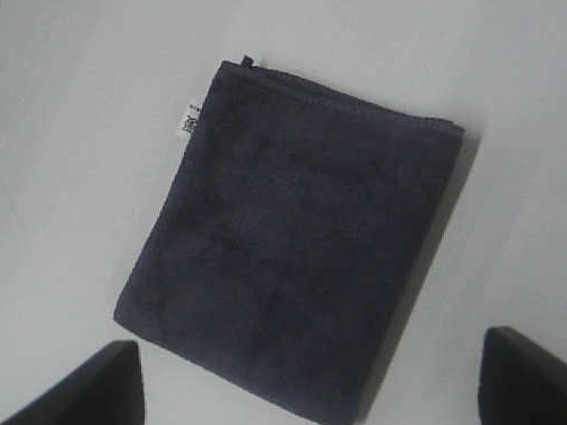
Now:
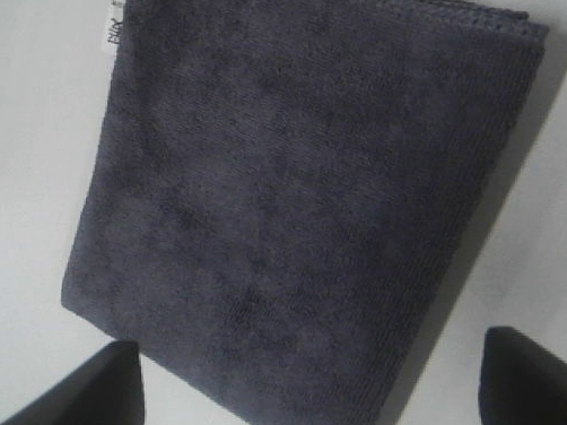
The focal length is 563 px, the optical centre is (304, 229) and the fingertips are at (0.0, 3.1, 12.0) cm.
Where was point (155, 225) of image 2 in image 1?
[205, 250]
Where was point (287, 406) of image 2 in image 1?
[302, 373]
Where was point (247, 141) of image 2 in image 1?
[280, 192]
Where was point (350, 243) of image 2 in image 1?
[351, 252]
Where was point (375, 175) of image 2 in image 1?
[367, 209]
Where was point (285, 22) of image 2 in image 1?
[309, 122]
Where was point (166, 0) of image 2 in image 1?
[232, 105]
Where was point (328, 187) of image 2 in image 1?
[336, 218]
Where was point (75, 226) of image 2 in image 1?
[137, 254]
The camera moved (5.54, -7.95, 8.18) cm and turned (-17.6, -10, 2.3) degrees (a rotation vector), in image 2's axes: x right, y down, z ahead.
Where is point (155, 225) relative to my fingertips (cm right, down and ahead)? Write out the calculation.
Match in image 1: (205, 250)
Lens distortion: small
Corrected for the turn = (205, 250) rotated by (17.6, 10, -2.3) degrees = (301, 76)
Parallax in y = 76 - 225 = -149 px
Pixels from centre = 76 - 229 = -153 px
Depth = (focal length × move down - pixels from centre × move ahead) / parallax = (563 × (-7.95) - (-153) × 8.18) / (-149) = (-4475.85 - (-1251.54)) / (-149) = -3224.31 / (-149) = 21.6 cm
Right of the camera = (x - centre x) × depth / focal length = (155 - 304) × 21.6 / 563 = -5.7 cm
Down from the camera = (y - centre y) × depth / focal length = (225 - 229) × 21.6 / 563 = -0.2 cm
From the fingertips = (right, down, depth) - fingertips = (-5.7, -0.2, 21.6) - (0.0, 3.1, 12.0) = (-5.7, -3.3, 9.6) cm
Would closing now pinch that exact spot? no
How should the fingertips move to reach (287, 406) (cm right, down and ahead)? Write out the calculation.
Match in image 1: (302, 373)
Lens distortion: small
Corrected for the turn = (302, 373) rotated by (17.6, 10, -2.3) degrees = (403, 195)
Parallax in y = 195 - 406 = -211 px
Pixels from centre = 195 - 229 = -34 px
Depth = (focal length × move down - pixels from centre × move ahead) / parallax = (563 × (-7.95) - (-34) × 8.18) / (-211) = (-4475.85 - (-278.12)) / (-211) = -4197.73 / (-211) = 19.9 cm
Right of the camera = (x - centre x) × depth / focal length = (287 - 304) × 19.9 / 563 = -0.6 cm
Down from the camera = (y - centre y) × depth / focal length = (406 - 229) × 19.9 / 563 = 6.3 cm
From the fingertips = (right, down, depth) - fingertips = (-0.6, 6.3, 19.9) - (0.0, 3.1, 12.0) = (-0.6, 3.2, 7.9) cm
Would closing now pinch that exact spot? no
